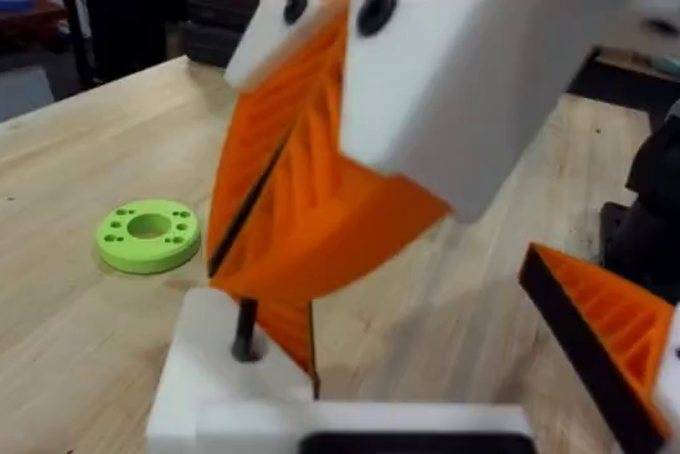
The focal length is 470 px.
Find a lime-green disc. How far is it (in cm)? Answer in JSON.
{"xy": [150, 230], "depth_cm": 44.3}
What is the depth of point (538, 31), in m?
0.091
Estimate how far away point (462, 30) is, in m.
0.085
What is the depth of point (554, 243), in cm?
48.9
